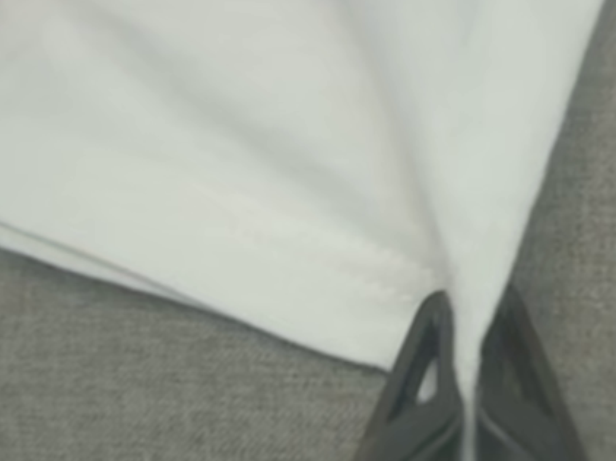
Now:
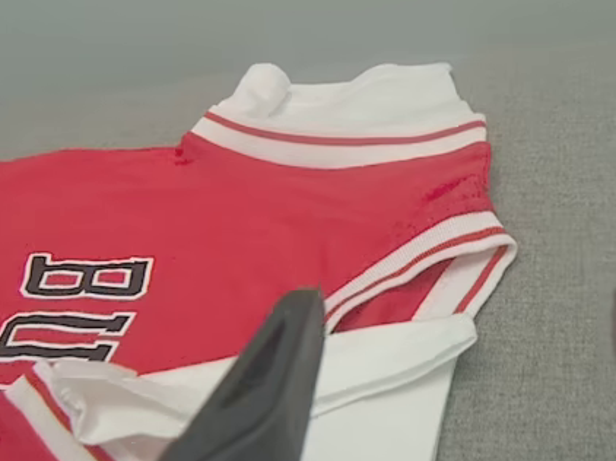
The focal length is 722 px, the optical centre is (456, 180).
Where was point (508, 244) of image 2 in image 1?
out of view
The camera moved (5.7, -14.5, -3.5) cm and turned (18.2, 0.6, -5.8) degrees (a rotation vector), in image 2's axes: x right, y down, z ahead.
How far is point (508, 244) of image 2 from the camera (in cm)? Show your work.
Same point in image 1: out of view, so can't triangulate
Depth by eye ≈ 26.5 cm
